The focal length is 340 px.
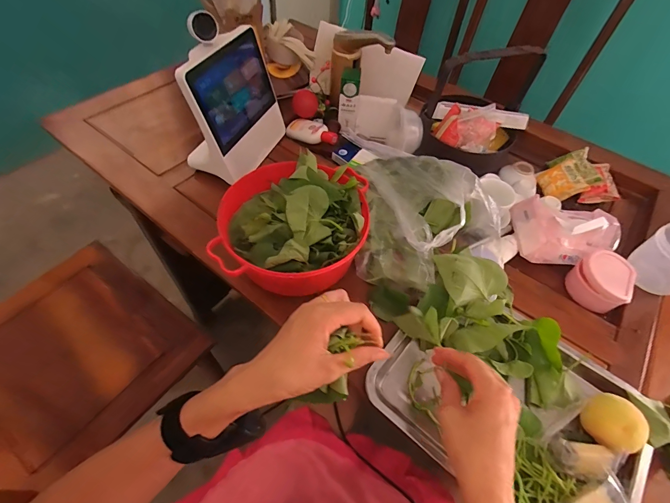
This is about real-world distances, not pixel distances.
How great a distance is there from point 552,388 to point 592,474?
95 mm

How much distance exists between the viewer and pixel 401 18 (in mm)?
1398

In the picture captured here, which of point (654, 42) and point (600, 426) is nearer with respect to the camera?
point (600, 426)

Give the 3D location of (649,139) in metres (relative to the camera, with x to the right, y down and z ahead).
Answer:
(1.197, -0.427, 1.295)

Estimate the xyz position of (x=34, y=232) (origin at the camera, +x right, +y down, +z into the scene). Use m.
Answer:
(-1.142, -0.074, 1.295)

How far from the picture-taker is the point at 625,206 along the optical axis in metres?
0.726

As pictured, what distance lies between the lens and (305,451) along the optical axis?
0.559m

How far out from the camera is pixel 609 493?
0.358 metres

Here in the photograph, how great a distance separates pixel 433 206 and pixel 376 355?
1.138 feet

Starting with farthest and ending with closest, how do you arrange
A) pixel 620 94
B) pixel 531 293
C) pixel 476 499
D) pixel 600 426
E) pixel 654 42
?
pixel 620 94 > pixel 654 42 > pixel 531 293 > pixel 600 426 > pixel 476 499

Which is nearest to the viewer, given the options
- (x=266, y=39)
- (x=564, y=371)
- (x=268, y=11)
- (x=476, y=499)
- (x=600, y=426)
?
(x=476, y=499)

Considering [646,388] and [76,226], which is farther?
[76,226]

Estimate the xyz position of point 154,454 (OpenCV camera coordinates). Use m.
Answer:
(-0.160, 0.180, 0.301)

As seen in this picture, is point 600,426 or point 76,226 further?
point 76,226

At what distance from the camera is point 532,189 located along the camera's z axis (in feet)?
2.245

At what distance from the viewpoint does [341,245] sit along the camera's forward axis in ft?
1.535

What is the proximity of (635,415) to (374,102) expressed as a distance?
68.9cm

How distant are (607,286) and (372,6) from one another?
1.433m

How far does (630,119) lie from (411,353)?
1.499 m

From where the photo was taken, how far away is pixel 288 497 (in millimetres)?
518

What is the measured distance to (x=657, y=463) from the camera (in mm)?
401

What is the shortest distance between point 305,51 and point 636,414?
33.64 inches

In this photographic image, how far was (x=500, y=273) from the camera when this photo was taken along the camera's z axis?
1.631ft
